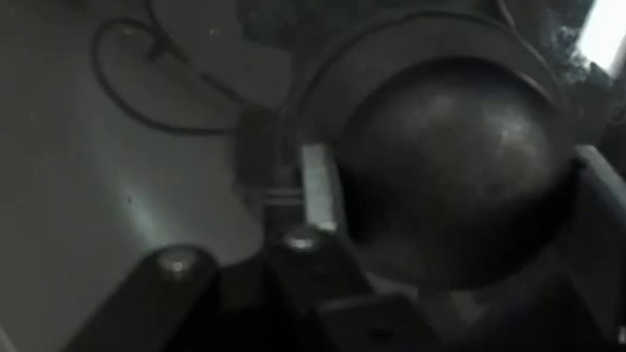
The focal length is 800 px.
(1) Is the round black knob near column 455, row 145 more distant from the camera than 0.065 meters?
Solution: yep
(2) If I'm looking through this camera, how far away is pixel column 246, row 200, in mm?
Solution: 210 millimeters
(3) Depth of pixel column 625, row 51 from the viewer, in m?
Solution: 0.202 meters
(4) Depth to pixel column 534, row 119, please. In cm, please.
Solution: 15.6 centimeters
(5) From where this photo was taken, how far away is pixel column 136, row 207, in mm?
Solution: 210 millimeters
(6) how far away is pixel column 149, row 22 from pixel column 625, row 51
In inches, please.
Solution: 4.7 inches
